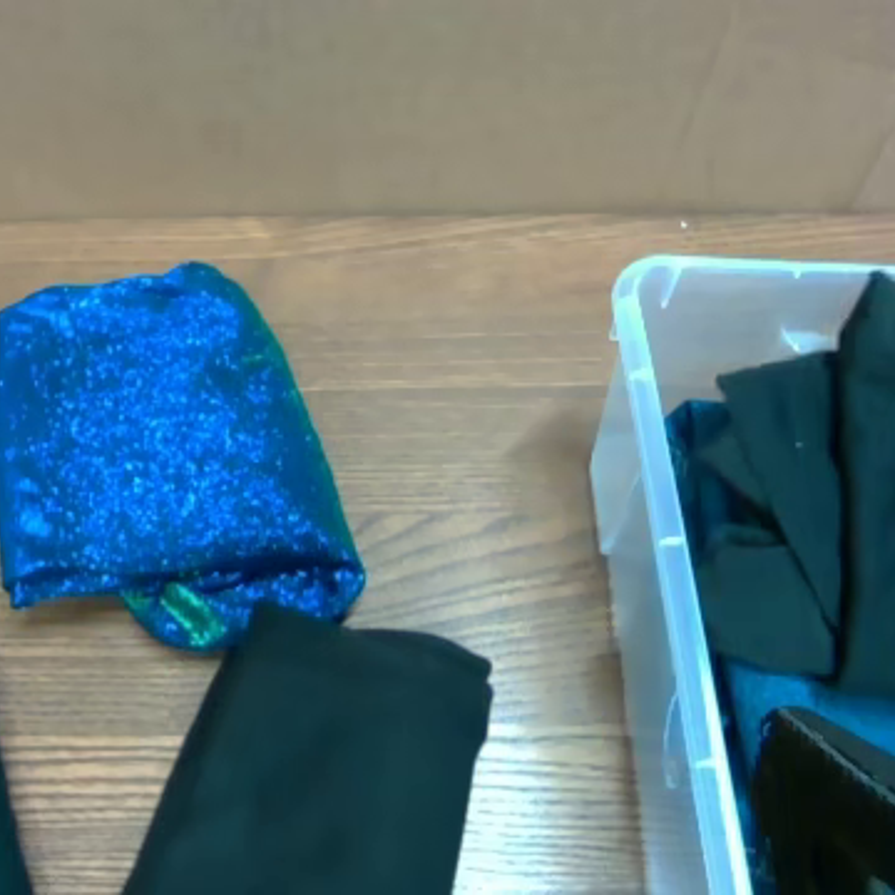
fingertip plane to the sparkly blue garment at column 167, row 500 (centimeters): 27.5
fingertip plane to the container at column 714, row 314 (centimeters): 31.2
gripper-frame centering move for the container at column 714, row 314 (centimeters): right: 17.0 / down: 4.2
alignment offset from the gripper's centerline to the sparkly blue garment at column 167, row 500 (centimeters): left: 9.8 / down: 12.6
